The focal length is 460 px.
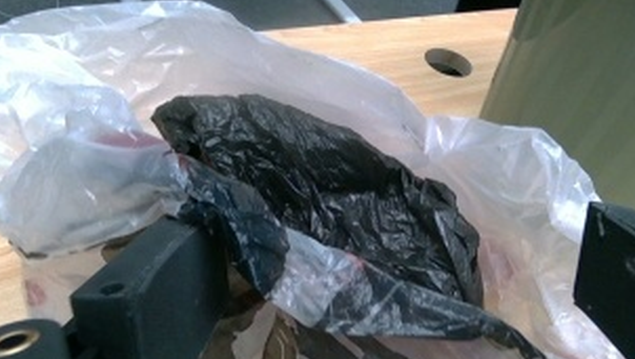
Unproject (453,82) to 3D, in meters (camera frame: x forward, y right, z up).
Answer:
(0.427, 0.129, 0.091)

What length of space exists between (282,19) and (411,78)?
1429mm

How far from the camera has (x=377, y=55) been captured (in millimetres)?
436

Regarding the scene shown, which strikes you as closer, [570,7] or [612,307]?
[612,307]

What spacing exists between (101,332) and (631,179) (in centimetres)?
25.3

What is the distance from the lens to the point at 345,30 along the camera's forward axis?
1.506 ft

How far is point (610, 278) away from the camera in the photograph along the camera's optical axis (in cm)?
8.1

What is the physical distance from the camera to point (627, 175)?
225mm

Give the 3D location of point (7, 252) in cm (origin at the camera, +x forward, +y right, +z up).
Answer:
(24.5, -15.8, -3.8)

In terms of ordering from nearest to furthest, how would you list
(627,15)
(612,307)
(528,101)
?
(612,307), (627,15), (528,101)

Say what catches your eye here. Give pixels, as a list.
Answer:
- black plastic bag [331,192]
- clear plastic bag [47,129]

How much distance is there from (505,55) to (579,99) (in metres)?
0.069

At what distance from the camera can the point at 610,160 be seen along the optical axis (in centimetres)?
22.6

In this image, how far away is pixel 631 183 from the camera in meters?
0.226

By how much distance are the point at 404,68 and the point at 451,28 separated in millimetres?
119

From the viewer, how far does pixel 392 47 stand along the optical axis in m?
0.454

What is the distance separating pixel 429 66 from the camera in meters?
0.467
